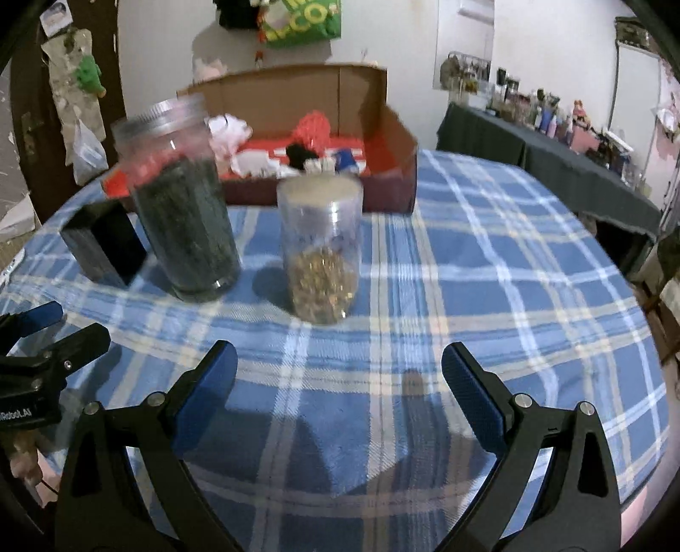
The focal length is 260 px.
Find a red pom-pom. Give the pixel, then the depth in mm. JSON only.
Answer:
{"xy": [313, 128], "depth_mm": 334}

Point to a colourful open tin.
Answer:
(106,246)

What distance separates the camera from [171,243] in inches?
5.09

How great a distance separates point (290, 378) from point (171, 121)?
14.2 centimetres

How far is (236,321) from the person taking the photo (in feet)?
0.501

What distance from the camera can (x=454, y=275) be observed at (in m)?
0.183

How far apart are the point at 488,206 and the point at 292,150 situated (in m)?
0.246

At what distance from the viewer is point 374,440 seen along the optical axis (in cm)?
10.2

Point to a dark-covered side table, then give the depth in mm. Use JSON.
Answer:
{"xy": [531, 145], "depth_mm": 512}

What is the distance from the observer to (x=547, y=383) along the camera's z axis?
108mm

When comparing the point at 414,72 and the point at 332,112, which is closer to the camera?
the point at 332,112

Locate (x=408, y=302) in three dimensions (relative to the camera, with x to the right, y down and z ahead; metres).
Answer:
(0.046, 0.020, 0.166)

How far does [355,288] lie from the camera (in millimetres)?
148

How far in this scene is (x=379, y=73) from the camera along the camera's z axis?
33.2 centimetres

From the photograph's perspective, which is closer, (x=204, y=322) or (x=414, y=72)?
(x=204, y=322)

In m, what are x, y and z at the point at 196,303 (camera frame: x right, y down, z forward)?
(-0.098, 0.023, 0.162)

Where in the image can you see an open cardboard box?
[391,140]

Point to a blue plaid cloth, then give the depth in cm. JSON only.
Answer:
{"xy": [510, 276], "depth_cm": 18.0}

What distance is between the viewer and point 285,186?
117 mm

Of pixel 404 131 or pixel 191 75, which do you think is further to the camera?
pixel 191 75

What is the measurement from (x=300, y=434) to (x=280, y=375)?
3.4 centimetres

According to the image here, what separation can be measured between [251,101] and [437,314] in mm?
445
